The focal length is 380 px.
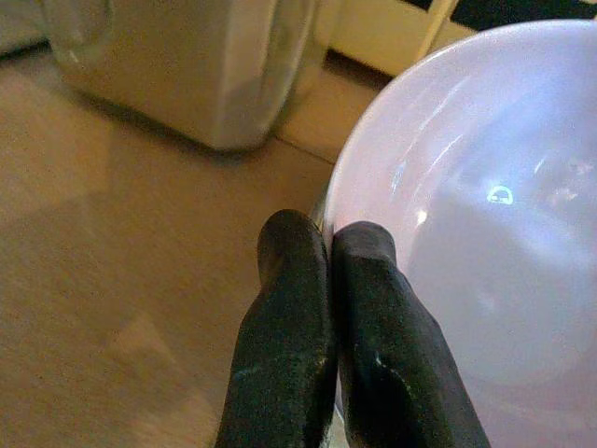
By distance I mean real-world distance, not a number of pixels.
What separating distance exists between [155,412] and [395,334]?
90 mm

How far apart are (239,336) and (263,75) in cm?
12.1

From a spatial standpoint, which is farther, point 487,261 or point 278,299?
point 487,261

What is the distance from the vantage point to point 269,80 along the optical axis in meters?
0.160

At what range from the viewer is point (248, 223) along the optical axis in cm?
16.9

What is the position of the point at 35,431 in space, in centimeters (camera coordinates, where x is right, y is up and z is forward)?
(-7.5, -5.8, 10.4)

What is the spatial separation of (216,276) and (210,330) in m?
0.023

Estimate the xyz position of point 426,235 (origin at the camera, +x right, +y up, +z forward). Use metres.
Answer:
(0.044, -0.004, 0.134)

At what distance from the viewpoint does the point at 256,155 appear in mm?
198

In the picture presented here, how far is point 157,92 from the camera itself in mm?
163

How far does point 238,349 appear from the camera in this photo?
6.1 centimetres

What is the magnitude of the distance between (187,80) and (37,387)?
0.120 m

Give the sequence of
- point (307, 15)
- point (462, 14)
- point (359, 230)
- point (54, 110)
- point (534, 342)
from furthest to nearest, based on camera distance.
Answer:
1. point (462, 14)
2. point (54, 110)
3. point (307, 15)
4. point (534, 342)
5. point (359, 230)

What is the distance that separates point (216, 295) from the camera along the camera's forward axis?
0.472ft

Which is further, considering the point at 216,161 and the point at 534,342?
the point at 216,161

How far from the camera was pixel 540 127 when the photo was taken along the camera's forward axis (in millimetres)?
128

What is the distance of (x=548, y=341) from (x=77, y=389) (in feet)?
0.497

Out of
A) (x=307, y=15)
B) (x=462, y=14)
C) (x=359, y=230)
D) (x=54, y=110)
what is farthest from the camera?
(x=462, y=14)

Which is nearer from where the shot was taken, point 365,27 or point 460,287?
point 460,287

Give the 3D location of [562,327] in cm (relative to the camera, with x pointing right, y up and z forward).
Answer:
(8.7, -3.5, 12.5)

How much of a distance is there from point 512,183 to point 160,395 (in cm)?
13.9

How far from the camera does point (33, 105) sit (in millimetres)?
183

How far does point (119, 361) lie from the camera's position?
0.396 ft
